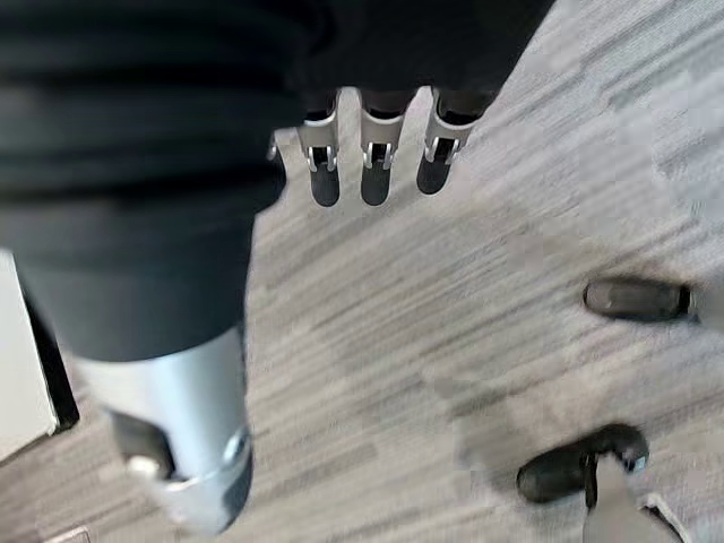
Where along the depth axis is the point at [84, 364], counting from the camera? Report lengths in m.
roughly 0.063 m
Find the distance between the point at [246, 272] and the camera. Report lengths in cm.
roughly 7.2 cm
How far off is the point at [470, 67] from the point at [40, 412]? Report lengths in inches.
roughly 36.0 in
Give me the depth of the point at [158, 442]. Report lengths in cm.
roughly 7.2 cm
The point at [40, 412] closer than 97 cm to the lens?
yes
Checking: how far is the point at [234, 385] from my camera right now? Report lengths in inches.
roughly 3.1 in
